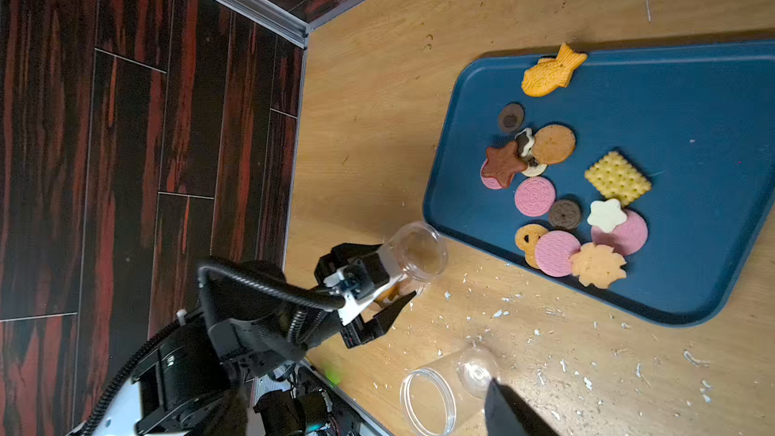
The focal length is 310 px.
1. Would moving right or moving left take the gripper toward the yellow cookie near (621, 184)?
right
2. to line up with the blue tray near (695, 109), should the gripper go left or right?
right
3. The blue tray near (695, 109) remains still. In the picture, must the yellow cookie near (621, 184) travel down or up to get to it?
up
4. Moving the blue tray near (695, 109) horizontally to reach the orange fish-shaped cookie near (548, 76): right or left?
left
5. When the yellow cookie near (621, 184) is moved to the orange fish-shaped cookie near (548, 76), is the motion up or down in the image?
up
